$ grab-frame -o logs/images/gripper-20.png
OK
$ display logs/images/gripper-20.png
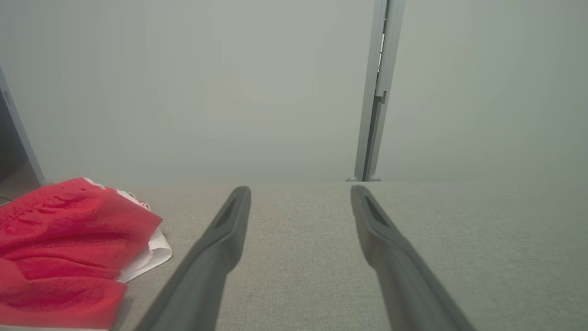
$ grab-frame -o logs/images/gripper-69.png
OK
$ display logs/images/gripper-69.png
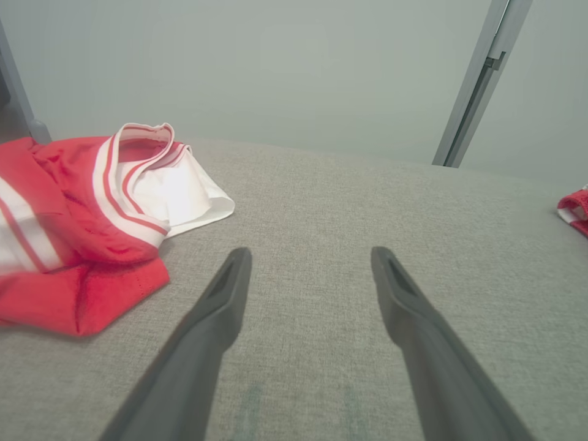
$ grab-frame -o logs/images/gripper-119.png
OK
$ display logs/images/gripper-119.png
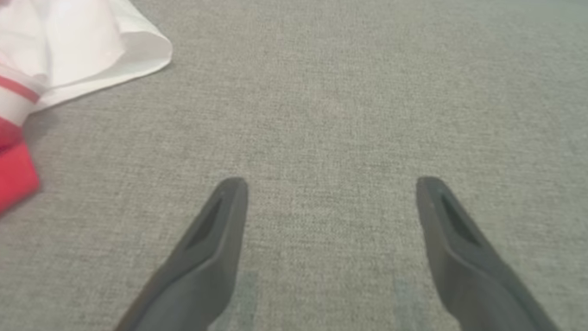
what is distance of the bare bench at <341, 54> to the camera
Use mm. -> 216mm
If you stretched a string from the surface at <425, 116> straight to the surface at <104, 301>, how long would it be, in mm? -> 135mm
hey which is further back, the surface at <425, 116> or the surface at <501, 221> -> the surface at <425, 116>
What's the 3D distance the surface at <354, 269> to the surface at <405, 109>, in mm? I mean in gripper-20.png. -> 559mm
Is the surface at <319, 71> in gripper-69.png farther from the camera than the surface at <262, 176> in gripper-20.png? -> no
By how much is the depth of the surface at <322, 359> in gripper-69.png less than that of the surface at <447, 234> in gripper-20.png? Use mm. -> 161mm
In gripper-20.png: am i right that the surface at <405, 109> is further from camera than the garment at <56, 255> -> yes
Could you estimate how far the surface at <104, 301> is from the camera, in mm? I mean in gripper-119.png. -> 122mm
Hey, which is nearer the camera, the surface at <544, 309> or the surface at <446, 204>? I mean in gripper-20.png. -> the surface at <544, 309>
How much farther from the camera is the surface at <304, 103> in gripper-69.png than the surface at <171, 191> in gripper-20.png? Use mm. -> 191mm
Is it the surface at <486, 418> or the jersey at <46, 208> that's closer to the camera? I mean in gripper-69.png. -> the surface at <486, 418>
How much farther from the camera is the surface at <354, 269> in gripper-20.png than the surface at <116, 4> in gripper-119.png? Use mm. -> 59mm
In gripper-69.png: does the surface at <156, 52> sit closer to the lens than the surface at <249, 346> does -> no
